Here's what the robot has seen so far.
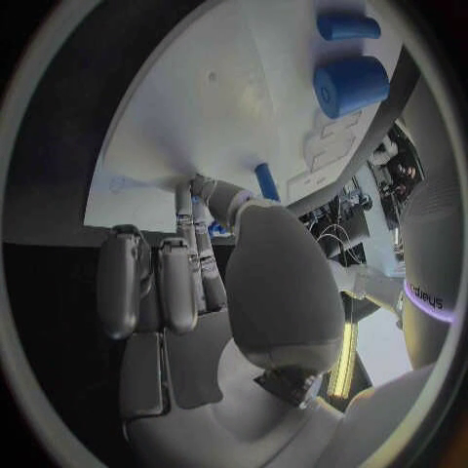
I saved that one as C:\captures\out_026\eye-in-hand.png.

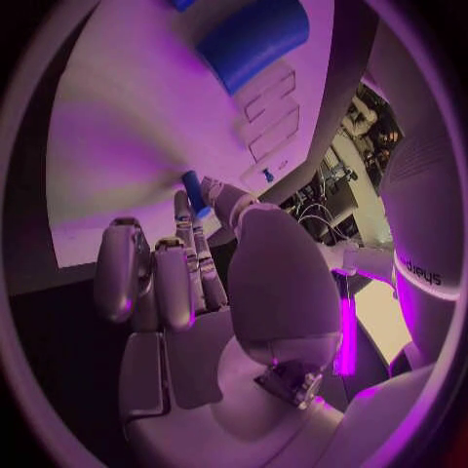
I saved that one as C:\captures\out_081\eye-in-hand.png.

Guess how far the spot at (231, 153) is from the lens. 15.2 cm.
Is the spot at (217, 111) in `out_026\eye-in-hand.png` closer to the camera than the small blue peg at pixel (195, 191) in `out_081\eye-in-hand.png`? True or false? True.
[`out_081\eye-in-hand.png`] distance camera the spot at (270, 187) 34.3 cm.
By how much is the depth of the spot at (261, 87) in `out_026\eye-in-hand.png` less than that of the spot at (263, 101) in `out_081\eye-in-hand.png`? 2.7 cm.
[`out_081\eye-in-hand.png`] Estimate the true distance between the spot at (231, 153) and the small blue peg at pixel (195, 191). 6.6 cm.
